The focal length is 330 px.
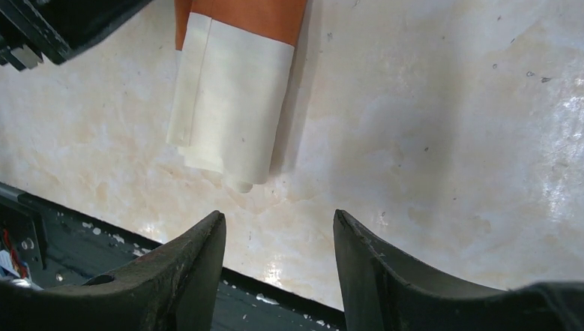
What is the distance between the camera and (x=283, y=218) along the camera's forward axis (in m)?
0.200

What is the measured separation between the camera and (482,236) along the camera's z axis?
150 millimetres

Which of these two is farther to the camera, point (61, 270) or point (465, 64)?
point (61, 270)

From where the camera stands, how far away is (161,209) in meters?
0.253

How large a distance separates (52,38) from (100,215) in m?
0.205

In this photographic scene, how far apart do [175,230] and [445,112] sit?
206mm

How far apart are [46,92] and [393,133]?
1.004 ft

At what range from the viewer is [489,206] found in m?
0.146

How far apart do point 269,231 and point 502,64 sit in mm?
150

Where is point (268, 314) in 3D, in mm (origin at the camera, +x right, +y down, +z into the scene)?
(-17, 104, 224)

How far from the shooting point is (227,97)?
0.176 meters

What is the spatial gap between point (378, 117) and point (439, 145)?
0.102ft

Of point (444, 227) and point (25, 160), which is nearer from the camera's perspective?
point (444, 227)

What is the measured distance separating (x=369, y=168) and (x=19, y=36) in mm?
166

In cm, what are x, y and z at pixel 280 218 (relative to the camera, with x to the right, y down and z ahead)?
(-0.8, 3.3, 20.1)

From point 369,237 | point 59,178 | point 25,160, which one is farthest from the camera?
point 25,160

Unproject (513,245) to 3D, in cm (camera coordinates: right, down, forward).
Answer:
(10.0, 3.6, 14.5)

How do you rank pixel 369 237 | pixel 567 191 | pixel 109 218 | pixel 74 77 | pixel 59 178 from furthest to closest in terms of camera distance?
pixel 59 178 → pixel 109 218 → pixel 74 77 → pixel 567 191 → pixel 369 237

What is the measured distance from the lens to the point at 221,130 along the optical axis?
18.2 cm

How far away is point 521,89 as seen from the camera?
130 mm

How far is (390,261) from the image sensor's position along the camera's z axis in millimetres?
88

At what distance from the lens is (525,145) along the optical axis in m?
0.134

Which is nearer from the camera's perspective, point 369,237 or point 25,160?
point 369,237
